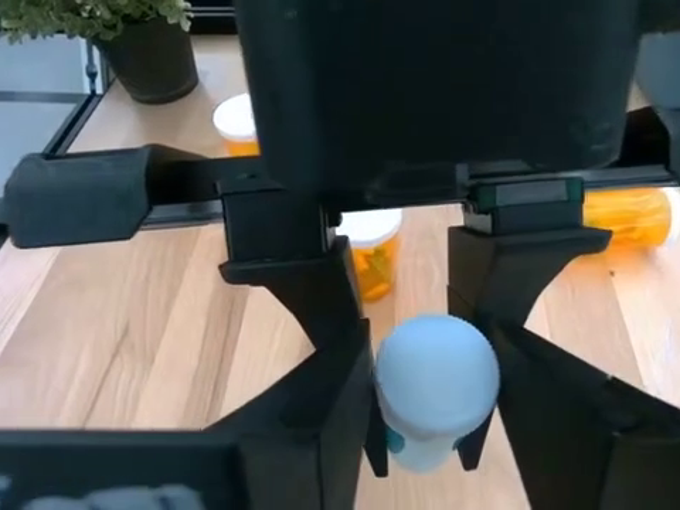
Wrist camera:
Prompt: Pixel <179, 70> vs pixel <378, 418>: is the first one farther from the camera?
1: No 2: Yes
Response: 2

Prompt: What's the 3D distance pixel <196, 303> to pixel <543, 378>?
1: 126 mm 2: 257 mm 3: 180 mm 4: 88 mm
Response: 2

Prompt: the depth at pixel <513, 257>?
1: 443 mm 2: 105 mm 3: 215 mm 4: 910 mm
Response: 2

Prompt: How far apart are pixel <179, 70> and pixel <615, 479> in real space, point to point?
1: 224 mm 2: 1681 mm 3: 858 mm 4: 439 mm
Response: 4

